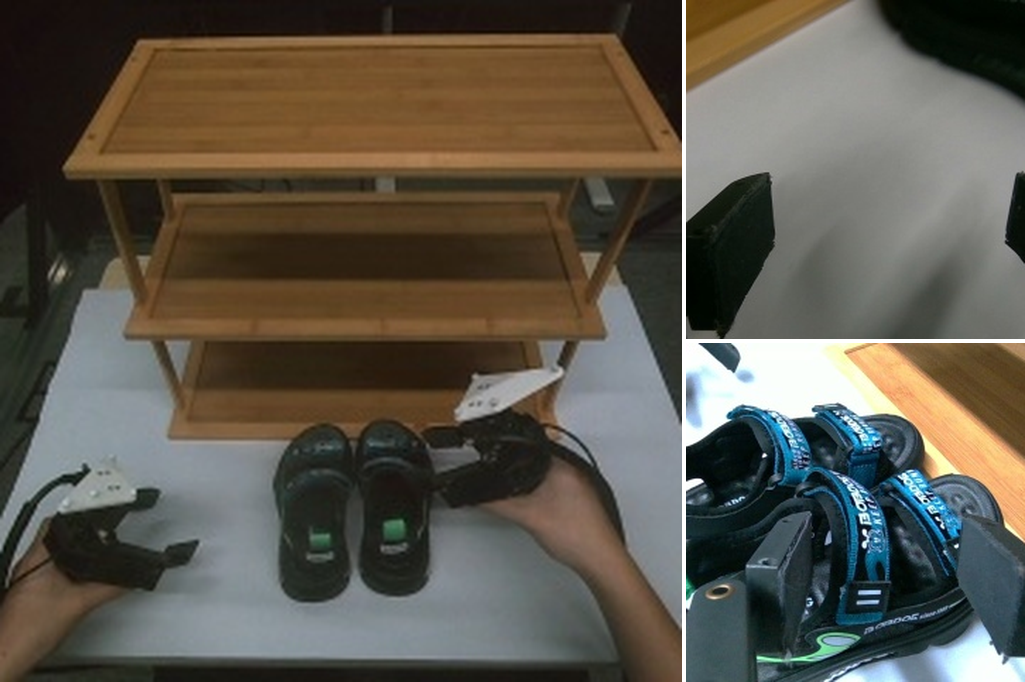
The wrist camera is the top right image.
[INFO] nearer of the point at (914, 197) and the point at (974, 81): the point at (914, 197)
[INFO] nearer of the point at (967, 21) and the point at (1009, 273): the point at (1009, 273)
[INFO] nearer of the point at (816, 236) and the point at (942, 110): the point at (816, 236)
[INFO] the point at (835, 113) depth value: 16 cm
